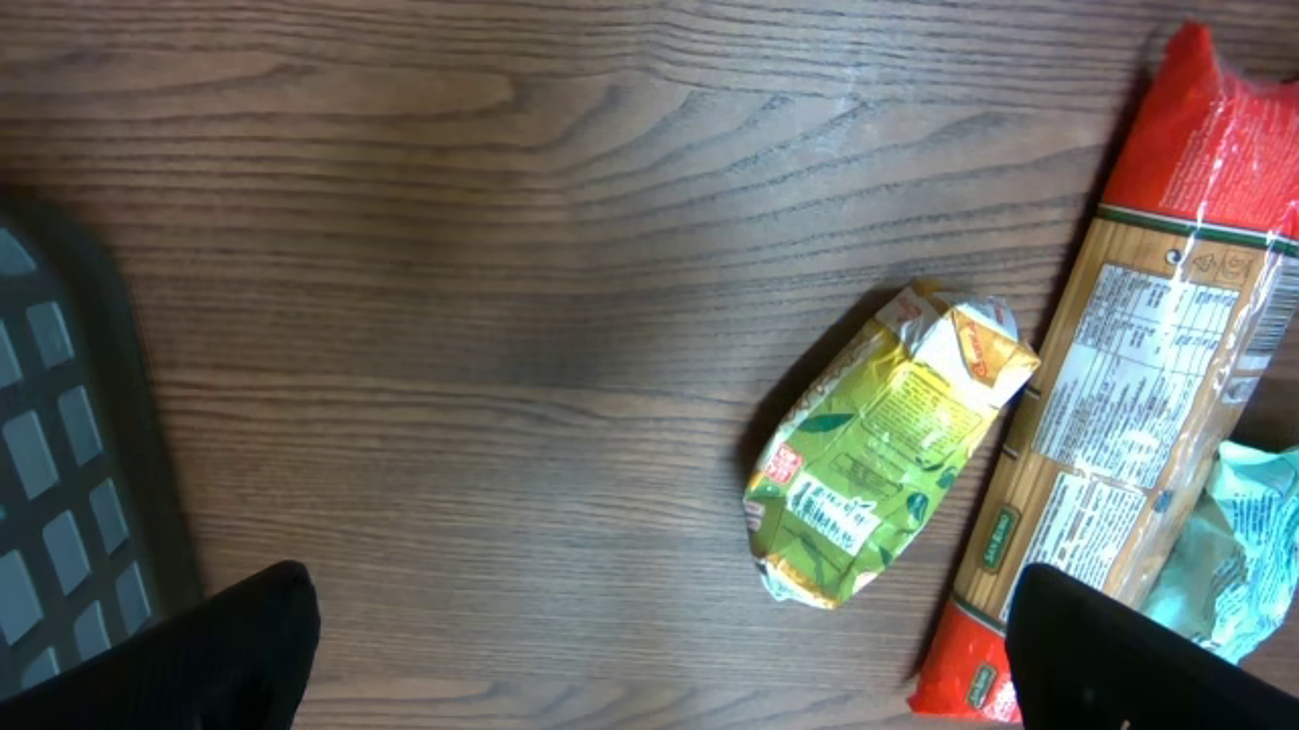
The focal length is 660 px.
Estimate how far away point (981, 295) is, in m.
0.27
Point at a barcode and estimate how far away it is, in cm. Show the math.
Location: (841, 518)
Edge pixels: (797, 484), (869, 534)
Apparent size = sqrt((869 - 797)^2 + (534 - 484)^2) = 88 px
Physical size: about 3.5 cm
Depth = focal length * physical size / apparent size = 660 * 3.5 / 88 = 26.2 cm
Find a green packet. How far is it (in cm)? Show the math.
Location: (881, 432)
Edge pixels: (811, 388), (945, 493)
Apparent size = sqrt((945 - 811)^2 + (493 - 388)^2) = 170 px
Physical size: about 6.5 cm
Depth = focal length * physical size / apparent size = 660 * 6.5 / 170 = 25.2 cm
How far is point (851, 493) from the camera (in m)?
0.26
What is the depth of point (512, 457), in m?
0.30
